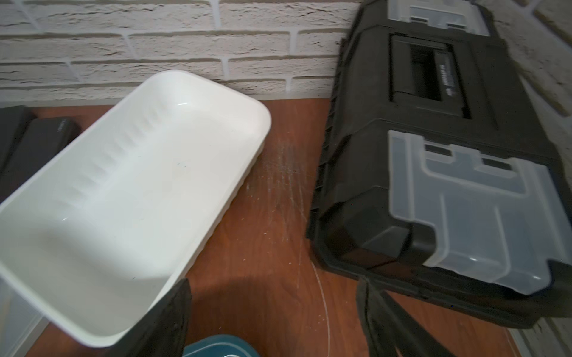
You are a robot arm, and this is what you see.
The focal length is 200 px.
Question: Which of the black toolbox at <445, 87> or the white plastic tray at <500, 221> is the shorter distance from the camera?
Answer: The white plastic tray sits closer.

